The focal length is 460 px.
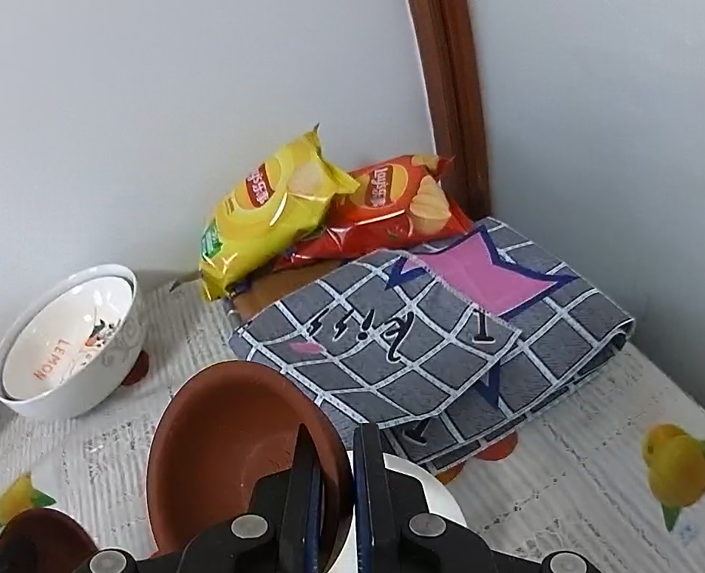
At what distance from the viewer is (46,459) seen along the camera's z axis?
0.337 metres

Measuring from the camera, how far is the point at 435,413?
274 millimetres

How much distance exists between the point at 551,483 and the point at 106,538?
12.89 inches

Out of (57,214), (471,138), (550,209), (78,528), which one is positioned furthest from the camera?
(471,138)

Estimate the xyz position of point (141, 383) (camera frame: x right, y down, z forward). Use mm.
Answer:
(-204, 91, 401)

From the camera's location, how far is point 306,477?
8.8 cm

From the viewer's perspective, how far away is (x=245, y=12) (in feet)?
1.407

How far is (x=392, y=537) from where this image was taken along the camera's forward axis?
72mm

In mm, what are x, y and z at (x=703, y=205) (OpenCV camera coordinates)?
(310, -78, 312)

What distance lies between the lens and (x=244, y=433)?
120 mm

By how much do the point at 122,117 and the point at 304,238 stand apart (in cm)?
24.4

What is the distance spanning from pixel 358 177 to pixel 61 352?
386mm

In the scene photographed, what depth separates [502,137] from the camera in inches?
21.44

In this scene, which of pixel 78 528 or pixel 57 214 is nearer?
pixel 78 528

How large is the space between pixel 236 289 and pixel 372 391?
228 millimetres

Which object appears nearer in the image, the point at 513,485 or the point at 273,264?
the point at 513,485

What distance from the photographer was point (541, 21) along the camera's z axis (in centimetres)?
38.6

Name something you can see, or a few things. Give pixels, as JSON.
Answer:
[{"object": "small white bowl", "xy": [433, 506]}]
